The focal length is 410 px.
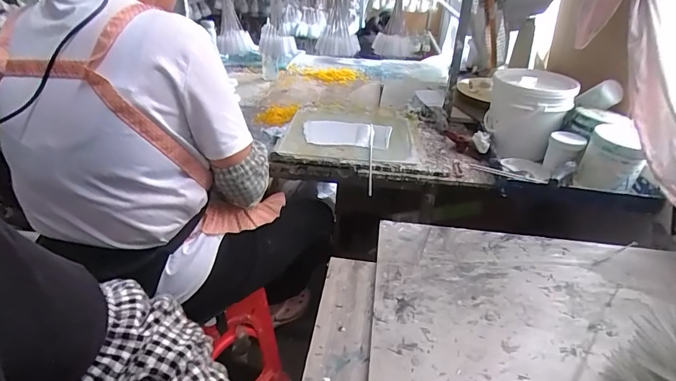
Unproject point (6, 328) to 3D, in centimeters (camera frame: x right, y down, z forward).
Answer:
(-19.0, 7.9, 23.5)

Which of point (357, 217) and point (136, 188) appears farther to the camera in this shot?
point (357, 217)

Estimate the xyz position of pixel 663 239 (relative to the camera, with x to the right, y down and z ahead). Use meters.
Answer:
(0.639, 0.096, 0.807)

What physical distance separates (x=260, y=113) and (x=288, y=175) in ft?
0.981

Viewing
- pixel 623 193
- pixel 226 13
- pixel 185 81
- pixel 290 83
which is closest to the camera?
pixel 185 81

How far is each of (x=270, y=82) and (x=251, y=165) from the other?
77.9 centimetres

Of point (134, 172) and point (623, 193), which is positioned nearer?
point (134, 172)

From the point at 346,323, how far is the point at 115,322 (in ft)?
1.047

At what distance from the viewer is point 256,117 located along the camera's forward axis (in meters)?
1.193

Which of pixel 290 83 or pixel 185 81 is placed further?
pixel 290 83

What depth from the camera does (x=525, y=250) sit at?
0.696 m

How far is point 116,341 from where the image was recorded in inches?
12.63

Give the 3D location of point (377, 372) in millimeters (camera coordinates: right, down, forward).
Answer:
(48, 221, 501)

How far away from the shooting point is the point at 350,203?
3.780 feet

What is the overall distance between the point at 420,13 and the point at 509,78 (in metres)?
1.749

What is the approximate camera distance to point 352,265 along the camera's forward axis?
2.191ft

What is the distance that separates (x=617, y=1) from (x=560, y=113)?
0.235 meters

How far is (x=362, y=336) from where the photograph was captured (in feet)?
1.811

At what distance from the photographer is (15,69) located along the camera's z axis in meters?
0.585

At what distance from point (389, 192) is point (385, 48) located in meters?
0.367

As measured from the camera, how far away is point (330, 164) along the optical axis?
965mm

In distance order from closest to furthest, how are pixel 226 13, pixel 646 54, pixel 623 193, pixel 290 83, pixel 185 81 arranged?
pixel 185 81 < pixel 646 54 < pixel 623 193 < pixel 226 13 < pixel 290 83

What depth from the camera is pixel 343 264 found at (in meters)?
0.669
